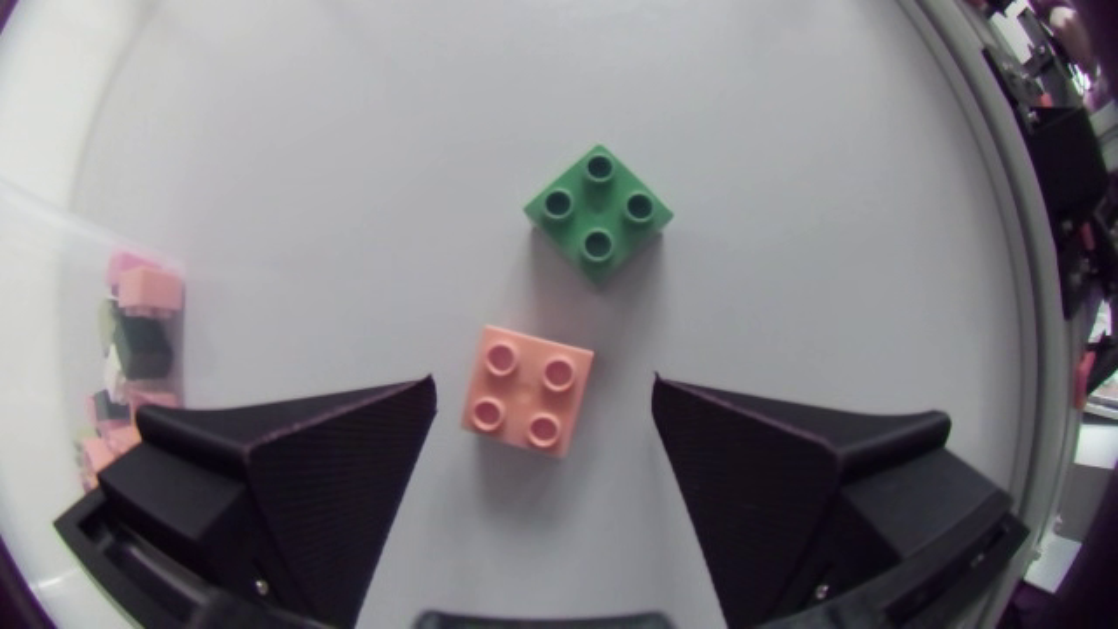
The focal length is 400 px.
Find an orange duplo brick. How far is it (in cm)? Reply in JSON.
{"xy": [530, 392], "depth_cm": 10.4}
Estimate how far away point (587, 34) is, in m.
0.139
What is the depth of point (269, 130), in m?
0.155
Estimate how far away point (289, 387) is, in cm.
13.5
